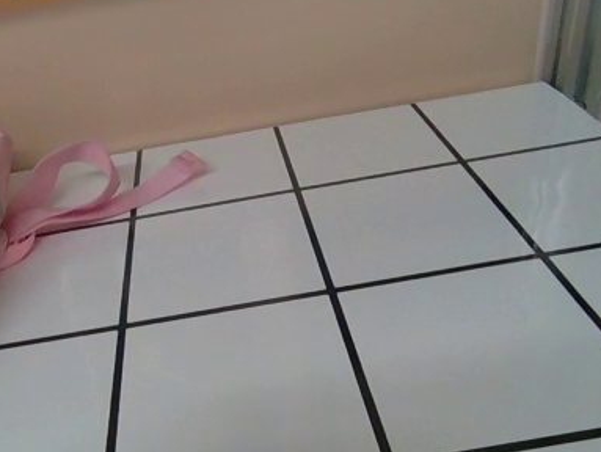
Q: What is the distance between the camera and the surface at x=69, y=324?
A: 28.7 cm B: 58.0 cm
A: A
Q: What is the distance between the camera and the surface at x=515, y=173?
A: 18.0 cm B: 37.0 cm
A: B
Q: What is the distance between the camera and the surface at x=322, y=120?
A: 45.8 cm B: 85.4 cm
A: A
